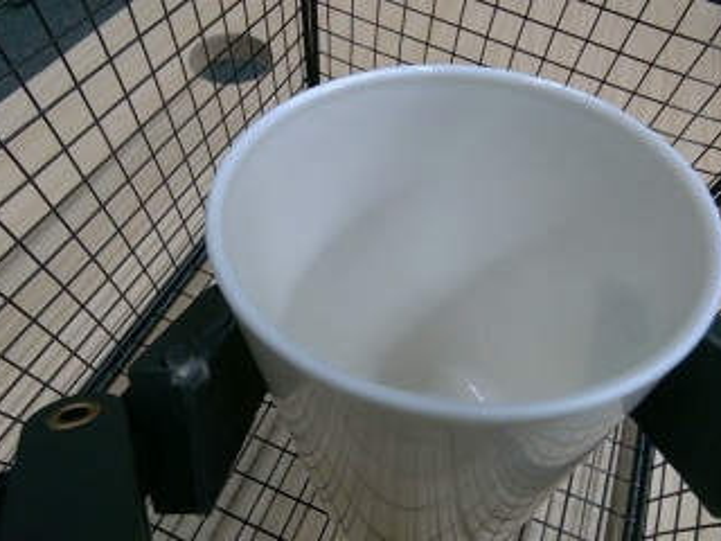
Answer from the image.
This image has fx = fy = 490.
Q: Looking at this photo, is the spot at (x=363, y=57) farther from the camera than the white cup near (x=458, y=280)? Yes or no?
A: yes
